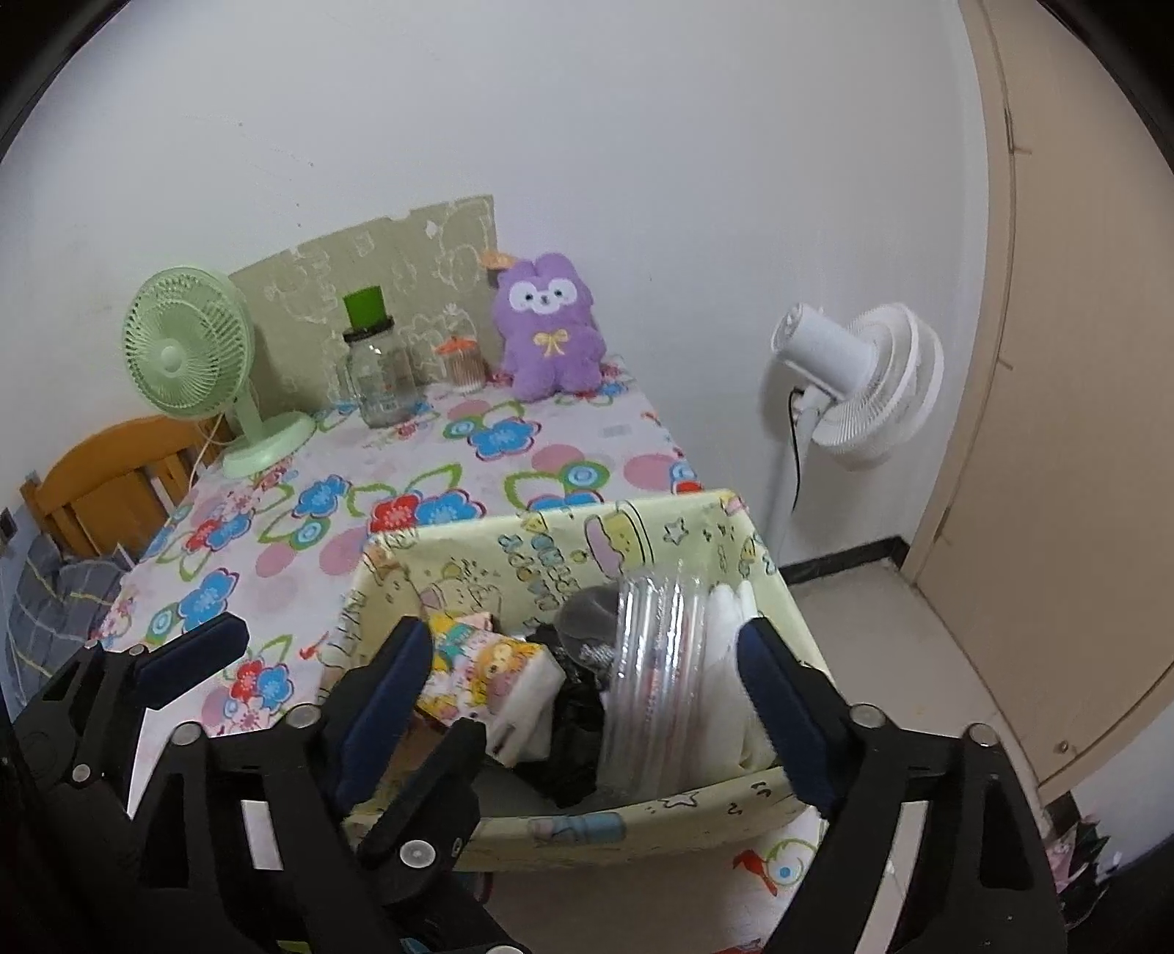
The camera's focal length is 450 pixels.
If the column index for the green lid located at (x=365, y=306) were accidentally copied from the purple plush rabbit located at (x=556, y=349), would it be too large or too small, with columns numbered left to right?
Answer:
Too large.
If the robot finishes with the purple plush rabbit located at (x=556, y=349) and moves on to the green lid located at (x=365, y=306), is its sideways motion in the image to the left or right?
Answer:
Left.
